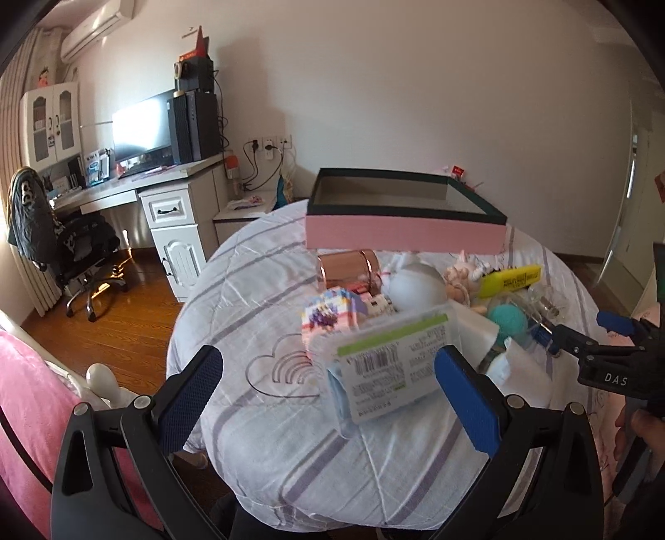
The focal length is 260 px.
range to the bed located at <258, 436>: 13.1 cm.
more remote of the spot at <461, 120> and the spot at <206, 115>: The spot at <461, 120>.
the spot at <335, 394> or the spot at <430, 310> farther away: The spot at <430, 310>.
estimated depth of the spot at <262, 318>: 21.4 cm.
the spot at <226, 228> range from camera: 119.7 cm.
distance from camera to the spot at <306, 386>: 15.9 cm.
